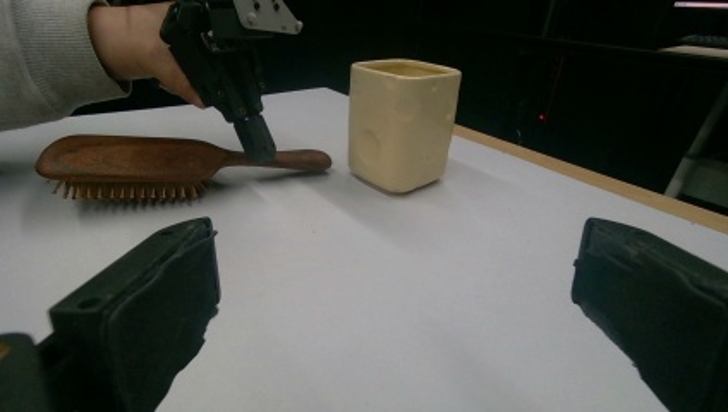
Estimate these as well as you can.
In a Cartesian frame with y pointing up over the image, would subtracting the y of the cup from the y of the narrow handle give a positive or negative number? Negative.
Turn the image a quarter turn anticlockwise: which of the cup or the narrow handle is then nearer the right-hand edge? The narrow handle.
